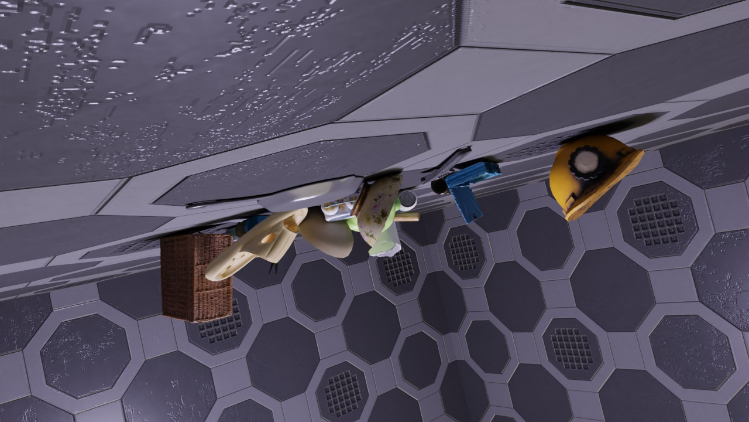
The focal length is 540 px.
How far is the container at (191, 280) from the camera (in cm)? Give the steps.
Opposite edges: (196, 233), (196, 322)
True size ≈ 19.6 cm
Apparent size = 322 - 233 = 89 px
Depth = focal length · true size / apparent size = 540 · 19.6 / 89 = 118.9 cm
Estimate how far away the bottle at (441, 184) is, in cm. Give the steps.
Opposite edges: (442, 177), (442, 194)
True size ≈ 4.3 cm
Apparent size = 194 - 177 = 17 px
Depth = focal length · true size / apparent size = 540 · 4.3 / 17 = 136.6 cm
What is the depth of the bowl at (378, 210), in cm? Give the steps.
Opposite edges: (399, 174), (368, 244)
True size ≈ 14.4 cm
Apparent size = √((399 - 368)² + (244 - 174)²) = 77 px
Depth = focal length · true size / apparent size = 540 · 14.4 / 77 = 101.0 cm
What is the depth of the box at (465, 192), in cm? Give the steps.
Opposite edges: (452, 197), (501, 172)
True size ≈ 12.3 cm
Apparent size = √((501 - 452)² + (197 - 172)²) = 55 px
Depth = focal length · true size / apparent size = 540 · 12.3 / 55 = 120.8 cm
